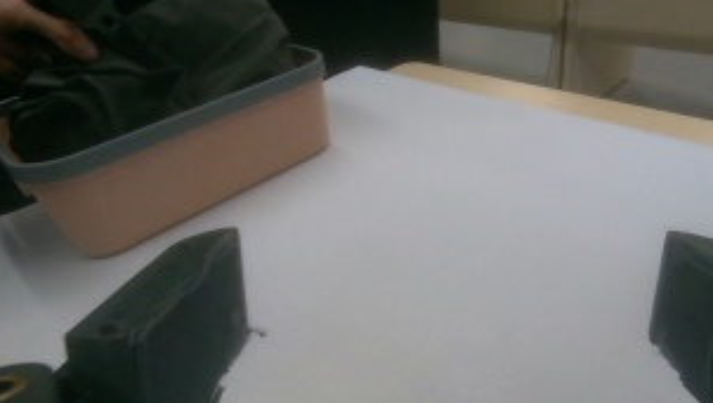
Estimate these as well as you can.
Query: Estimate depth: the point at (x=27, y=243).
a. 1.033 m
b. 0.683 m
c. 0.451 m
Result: c
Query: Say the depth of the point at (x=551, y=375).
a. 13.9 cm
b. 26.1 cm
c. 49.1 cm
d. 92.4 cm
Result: b
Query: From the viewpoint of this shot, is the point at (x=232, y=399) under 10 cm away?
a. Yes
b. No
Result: b
